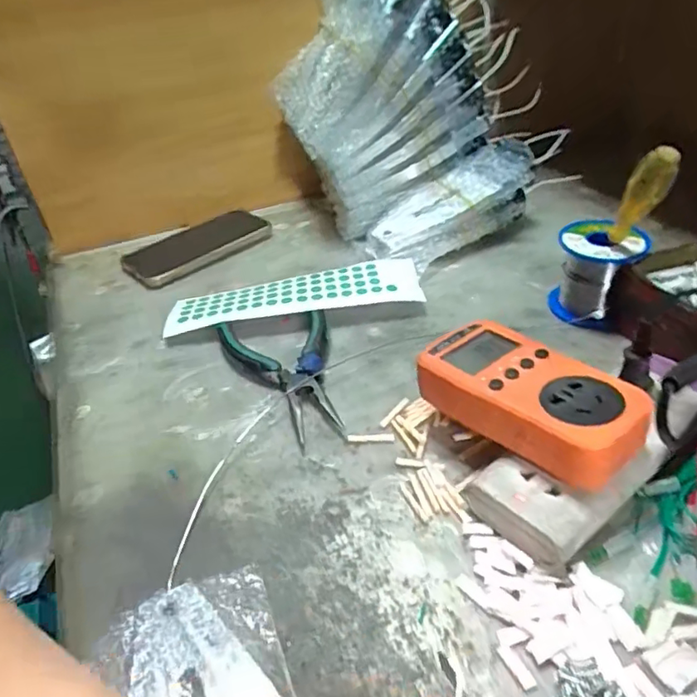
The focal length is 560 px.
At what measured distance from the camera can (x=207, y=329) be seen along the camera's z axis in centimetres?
47.4

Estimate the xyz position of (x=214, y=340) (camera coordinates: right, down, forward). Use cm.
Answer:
(-11.2, -0.7, 46.9)

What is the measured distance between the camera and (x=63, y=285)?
560 millimetres

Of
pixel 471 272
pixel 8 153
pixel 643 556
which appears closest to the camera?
pixel 643 556

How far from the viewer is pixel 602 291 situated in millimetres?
447

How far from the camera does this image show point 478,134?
1.978 feet

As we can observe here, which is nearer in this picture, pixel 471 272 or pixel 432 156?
pixel 471 272

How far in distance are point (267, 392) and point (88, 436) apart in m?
0.129

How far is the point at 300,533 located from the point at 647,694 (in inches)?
7.11

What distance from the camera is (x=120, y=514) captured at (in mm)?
340

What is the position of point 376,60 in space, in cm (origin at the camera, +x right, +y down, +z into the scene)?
(2.6, -26.6, 51.8)

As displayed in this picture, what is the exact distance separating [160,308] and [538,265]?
14.06 inches

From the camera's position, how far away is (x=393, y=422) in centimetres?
38.2

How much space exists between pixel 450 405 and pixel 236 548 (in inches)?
5.90

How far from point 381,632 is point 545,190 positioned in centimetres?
51.0

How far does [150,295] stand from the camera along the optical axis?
536 mm

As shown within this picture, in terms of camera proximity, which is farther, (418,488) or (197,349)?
(197,349)

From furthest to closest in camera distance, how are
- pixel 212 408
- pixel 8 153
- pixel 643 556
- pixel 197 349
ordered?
pixel 8 153, pixel 197 349, pixel 212 408, pixel 643 556

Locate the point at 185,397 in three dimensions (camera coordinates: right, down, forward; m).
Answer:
(-0.122, 0.037, 0.421)

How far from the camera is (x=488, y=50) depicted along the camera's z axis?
593 mm

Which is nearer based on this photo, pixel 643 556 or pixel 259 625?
pixel 259 625

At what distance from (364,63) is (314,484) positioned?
1.274ft

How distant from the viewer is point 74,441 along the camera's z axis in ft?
1.295
